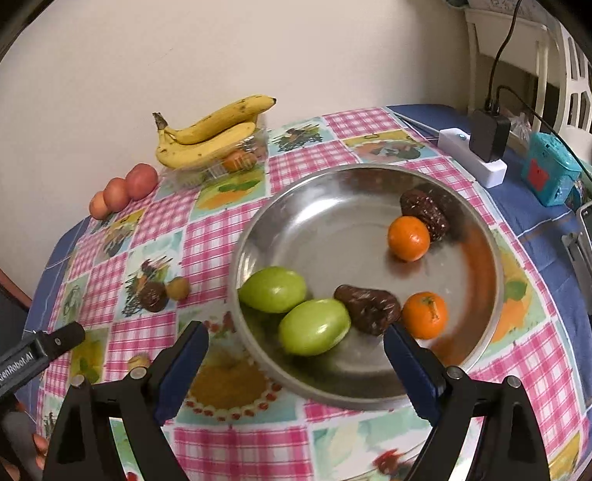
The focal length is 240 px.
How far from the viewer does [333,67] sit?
38.4 centimetres

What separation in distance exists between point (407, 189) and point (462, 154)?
5.44 inches

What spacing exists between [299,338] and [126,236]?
1.228 feet

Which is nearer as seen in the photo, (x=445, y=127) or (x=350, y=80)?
(x=445, y=127)

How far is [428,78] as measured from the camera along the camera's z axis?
0.390 meters

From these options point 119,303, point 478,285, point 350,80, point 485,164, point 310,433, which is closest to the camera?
point 310,433

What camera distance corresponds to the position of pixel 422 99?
1.409ft

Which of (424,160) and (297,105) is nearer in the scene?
(424,160)

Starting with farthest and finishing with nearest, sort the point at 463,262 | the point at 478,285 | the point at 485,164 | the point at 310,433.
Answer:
the point at 485,164 → the point at 463,262 → the point at 478,285 → the point at 310,433

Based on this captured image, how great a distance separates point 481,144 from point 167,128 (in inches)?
19.09

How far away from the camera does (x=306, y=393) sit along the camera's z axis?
0.124 meters

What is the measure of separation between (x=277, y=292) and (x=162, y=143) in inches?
13.28

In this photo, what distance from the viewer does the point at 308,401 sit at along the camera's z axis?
14.7cm

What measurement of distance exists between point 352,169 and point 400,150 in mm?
113

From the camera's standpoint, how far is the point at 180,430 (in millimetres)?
141

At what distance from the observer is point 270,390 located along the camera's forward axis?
6.20 inches

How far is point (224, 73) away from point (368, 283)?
454 mm

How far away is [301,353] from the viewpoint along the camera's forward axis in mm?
150

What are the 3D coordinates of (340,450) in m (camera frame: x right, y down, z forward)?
(0.032, 0.144, 0.115)

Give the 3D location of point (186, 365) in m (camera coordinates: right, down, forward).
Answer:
(-0.044, 0.049, 0.078)

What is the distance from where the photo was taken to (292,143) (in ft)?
1.316

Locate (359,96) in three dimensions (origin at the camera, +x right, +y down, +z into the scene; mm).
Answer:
(136, -312, 429)
